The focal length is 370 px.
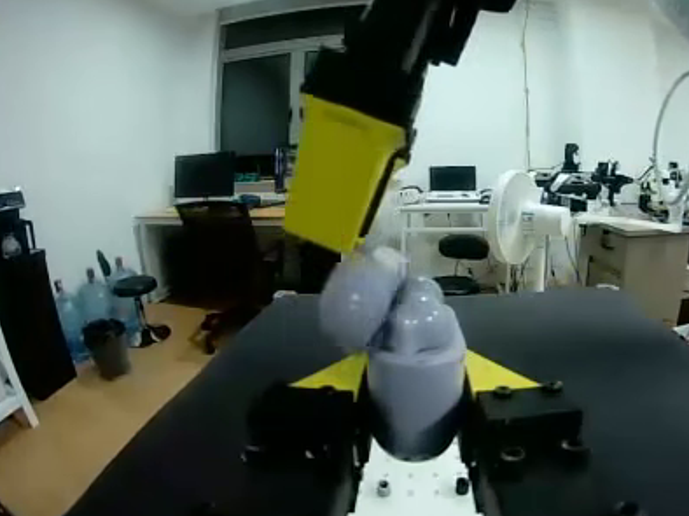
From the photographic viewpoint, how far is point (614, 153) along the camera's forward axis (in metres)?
2.23

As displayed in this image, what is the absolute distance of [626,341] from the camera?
1.301 feet

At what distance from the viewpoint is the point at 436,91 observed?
101.77 inches

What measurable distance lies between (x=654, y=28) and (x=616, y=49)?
533 millimetres

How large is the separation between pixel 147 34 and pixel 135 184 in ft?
3.97

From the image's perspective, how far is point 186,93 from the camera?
9.461 feet

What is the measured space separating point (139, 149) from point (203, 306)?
1301 mm

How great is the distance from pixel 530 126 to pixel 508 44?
2.342 ft

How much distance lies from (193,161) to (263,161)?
0.69m

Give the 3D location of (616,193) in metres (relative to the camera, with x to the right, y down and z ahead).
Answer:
(1.359, -0.299, 1.466)

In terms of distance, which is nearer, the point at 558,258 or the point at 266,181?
the point at 558,258

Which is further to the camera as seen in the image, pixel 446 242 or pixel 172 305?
pixel 172 305

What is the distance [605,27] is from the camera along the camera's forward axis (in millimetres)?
1981

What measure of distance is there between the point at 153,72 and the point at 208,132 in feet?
2.81

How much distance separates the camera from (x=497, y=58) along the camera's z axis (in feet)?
7.88

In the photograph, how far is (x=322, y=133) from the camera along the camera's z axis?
0.09m

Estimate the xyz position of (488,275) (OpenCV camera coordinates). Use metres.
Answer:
(0.974, 0.133, 2.373)

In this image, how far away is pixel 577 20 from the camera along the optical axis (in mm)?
2049

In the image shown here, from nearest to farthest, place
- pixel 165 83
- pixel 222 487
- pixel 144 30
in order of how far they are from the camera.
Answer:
pixel 222 487, pixel 144 30, pixel 165 83

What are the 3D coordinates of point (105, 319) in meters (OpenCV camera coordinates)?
(-1.386, 0.385, 1.777)

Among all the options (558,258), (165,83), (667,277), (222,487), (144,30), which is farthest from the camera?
(165,83)

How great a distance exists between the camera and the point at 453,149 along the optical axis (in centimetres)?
265.2

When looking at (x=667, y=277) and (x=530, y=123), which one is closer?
(x=667, y=277)
